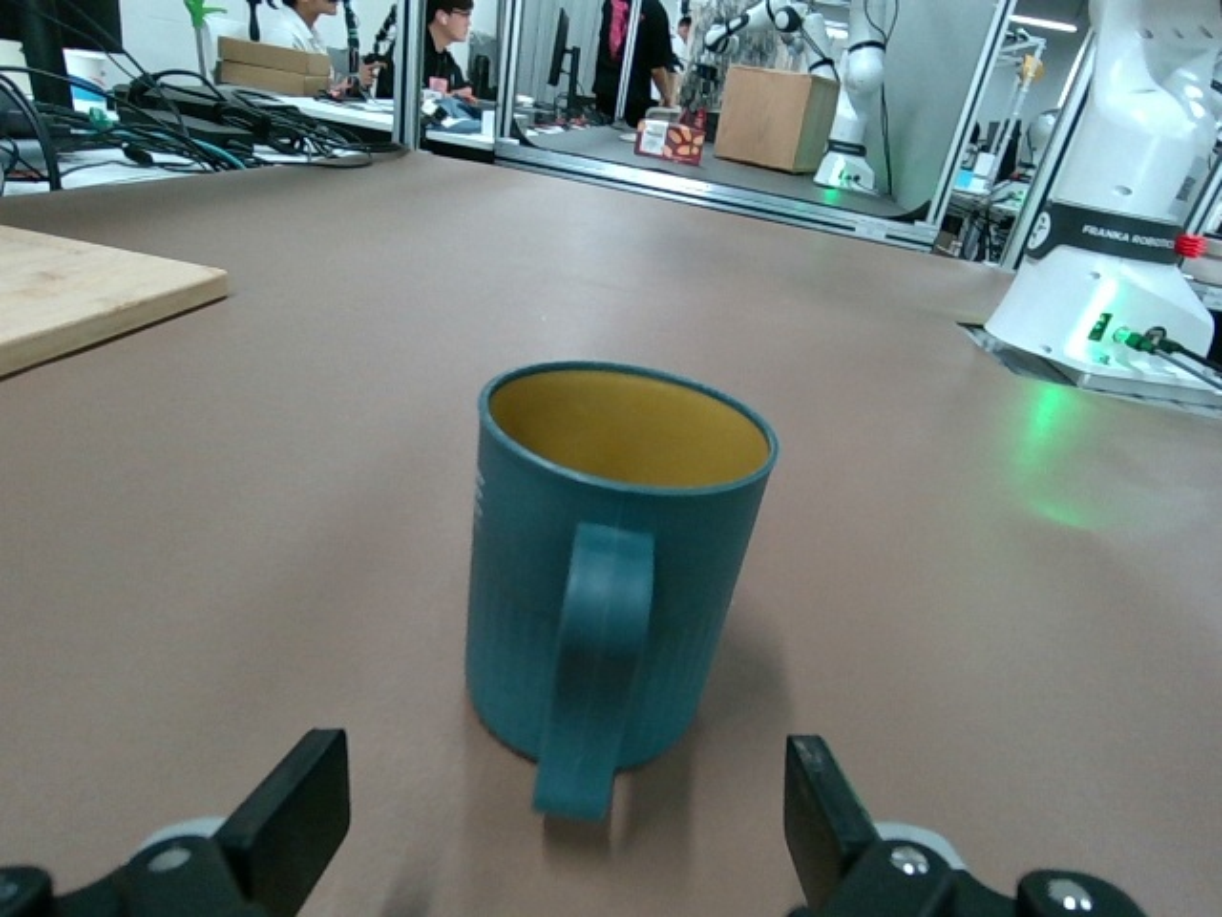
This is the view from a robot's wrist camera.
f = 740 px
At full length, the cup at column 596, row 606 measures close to 0.13 metres.
